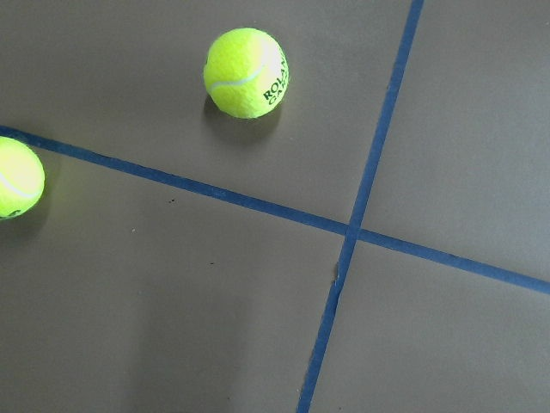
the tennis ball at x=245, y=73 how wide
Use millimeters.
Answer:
64 mm
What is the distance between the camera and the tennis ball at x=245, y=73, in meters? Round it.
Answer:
0.29 m
